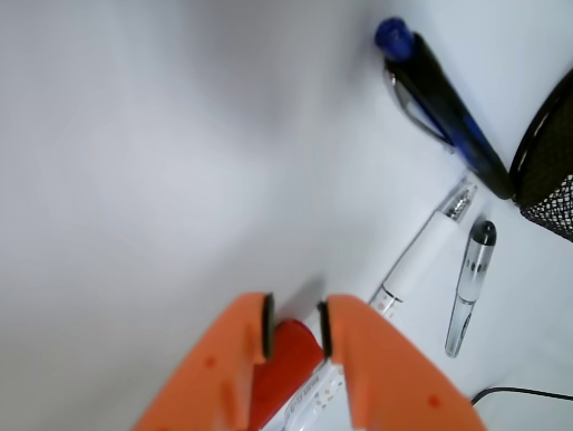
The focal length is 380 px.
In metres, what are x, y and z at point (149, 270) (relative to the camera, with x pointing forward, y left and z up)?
(0.088, 0.030, -0.012)

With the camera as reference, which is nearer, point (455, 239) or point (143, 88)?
point (143, 88)

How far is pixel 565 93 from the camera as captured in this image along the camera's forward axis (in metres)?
0.151

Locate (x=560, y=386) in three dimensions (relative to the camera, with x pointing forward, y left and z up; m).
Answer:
(0.579, -0.435, -0.273)

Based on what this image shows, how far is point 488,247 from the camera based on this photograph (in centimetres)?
17.5

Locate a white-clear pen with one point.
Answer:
(424, 256)

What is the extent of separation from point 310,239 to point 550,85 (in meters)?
0.124

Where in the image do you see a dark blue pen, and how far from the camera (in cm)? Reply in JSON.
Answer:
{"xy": [442, 114], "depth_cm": 10.2}

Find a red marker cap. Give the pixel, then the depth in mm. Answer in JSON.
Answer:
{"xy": [281, 375], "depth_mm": 115}

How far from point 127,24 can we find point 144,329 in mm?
68

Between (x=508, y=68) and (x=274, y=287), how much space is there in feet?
0.361

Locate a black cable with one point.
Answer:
(570, 398)

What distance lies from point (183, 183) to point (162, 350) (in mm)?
48

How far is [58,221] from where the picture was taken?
7.2 centimetres

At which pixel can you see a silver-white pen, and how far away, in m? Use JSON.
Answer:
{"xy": [469, 286], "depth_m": 0.198}

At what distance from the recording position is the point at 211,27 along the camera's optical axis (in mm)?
68

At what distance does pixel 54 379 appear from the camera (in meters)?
0.090

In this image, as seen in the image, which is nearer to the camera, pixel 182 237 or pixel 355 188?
pixel 182 237

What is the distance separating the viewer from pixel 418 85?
0.090m

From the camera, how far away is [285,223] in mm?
104

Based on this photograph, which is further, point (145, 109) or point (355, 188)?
point (355, 188)

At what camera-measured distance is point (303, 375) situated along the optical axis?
4.64 inches
